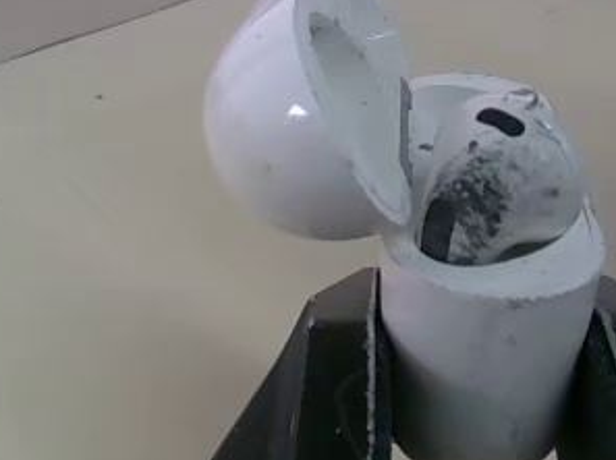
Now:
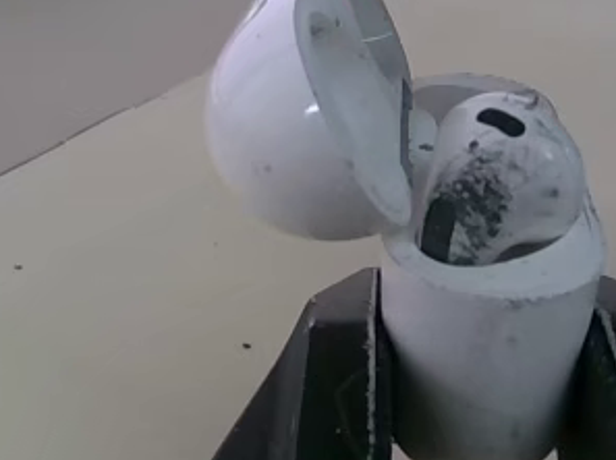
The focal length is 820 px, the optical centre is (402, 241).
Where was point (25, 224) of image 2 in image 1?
[109, 70]
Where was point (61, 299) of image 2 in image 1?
[129, 124]
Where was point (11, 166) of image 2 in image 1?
[105, 28]
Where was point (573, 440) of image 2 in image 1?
on the gripper
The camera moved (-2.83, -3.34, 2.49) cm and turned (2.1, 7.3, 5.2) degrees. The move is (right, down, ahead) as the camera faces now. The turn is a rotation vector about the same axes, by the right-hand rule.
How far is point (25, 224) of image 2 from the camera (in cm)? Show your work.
In image 1: (109, 70)
Lens distortion: small
Without the rotation = (109, 70) rotated by (-2.1, -7.3, -5.2) degrees = (-27, 126)
Shift in y = 126 − 224 = -98 px
Pixels from centre = 126 − 241 = -115 px
Depth = (focal length × move down − pixels from centre × move ahead) / shift = (820 × (-3.34) − (-115) × 2.49) / (-98) = (-2738.8 − (-286.35)) / (-98) = -2452.45 / (-98) = 25.0 cm
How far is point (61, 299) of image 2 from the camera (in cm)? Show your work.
In image 1: (129, 124)
Lens distortion: small
Without the rotation = (129, 124) rotated by (-2.1, -7.3, -5.2) degrees = (0, 180)
Shift in y = 180 − 299 = -119 px
Pixels from centre = 180 − 241 = -61 px
Depth = (focal length × move down − pixels from centre × move ahead) / shift = (820 × (-3.34) − (-61) × 2.49) / (-119) = (-2738.8 − (-151.89)) / (-119) = -2586.91 / (-119) = 21.7 cm
